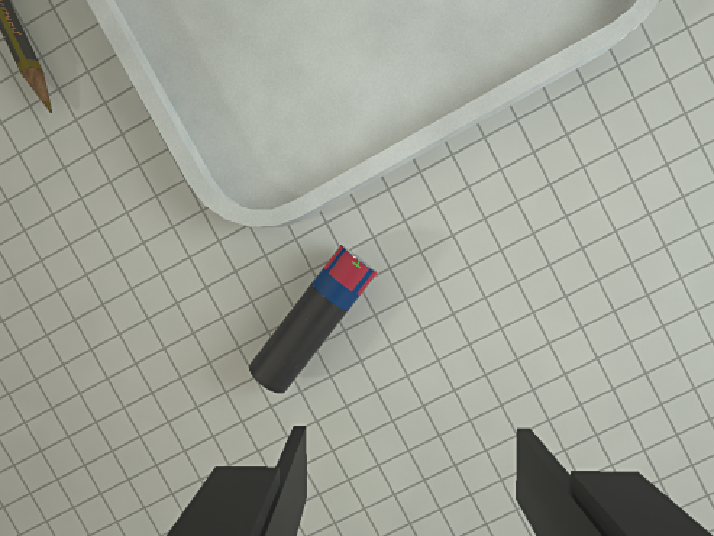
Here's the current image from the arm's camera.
Prompt: From this vantage point, how far off is point 590,218? I need it in cm.
Response: 18.9 cm.

Prompt: What's the distance to point 364,25 from the camera position? I need it in cm.
Response: 18.5 cm.

Prompt: Depth of the battery located at 312,320 from the viewer? I need it in cm.
Response: 17.6 cm.

Prompt: Guess how far point 536,144 is from the lens. I need it in cm.
Response: 18.8 cm.

Prompt: Along the viewing direction, how far away is point 580,261? I need it in cm.
Response: 19.0 cm.

